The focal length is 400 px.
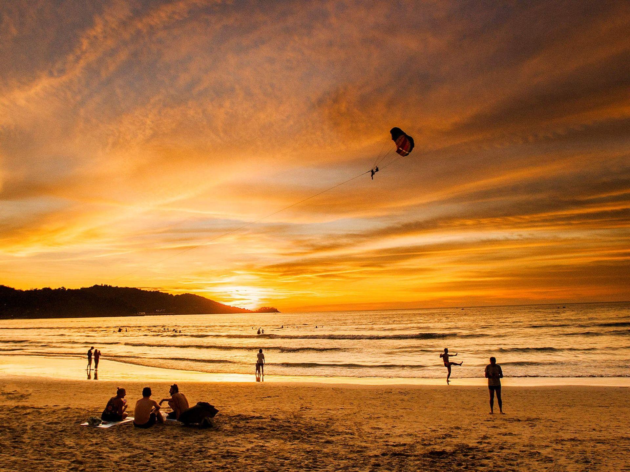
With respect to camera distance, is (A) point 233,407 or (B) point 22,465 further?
(A) point 233,407

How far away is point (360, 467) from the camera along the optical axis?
7.07m

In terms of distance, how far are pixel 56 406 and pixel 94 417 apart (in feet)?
11.3

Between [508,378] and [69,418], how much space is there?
19.7 metres

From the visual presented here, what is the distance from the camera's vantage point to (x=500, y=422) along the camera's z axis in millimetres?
10586

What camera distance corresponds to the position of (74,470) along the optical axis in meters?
6.83

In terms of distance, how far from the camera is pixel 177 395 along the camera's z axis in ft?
33.8

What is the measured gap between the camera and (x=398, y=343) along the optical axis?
47.7 m

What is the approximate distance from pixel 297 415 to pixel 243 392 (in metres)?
5.11

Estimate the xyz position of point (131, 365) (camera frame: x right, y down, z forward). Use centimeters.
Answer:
(-1375, 972, 2994)

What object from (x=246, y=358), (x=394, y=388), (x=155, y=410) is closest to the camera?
(x=155, y=410)

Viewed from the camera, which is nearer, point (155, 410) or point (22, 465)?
point (22, 465)

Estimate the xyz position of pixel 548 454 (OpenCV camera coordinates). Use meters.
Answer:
(4.63, 4.33, 7.90)

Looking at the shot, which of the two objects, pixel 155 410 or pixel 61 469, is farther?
pixel 155 410

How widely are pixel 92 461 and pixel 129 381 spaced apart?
14.1m

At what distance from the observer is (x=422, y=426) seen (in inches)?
400

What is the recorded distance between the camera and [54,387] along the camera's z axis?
663 inches

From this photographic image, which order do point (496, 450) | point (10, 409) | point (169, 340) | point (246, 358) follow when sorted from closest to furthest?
point (496, 450)
point (10, 409)
point (246, 358)
point (169, 340)

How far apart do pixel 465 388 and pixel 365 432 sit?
881cm

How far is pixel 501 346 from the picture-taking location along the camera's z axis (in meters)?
39.6

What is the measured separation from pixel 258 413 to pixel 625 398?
12750 millimetres

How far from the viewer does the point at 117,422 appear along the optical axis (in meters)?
9.99

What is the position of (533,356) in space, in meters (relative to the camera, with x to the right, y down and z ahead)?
(17.14, 9.43, 31.27)
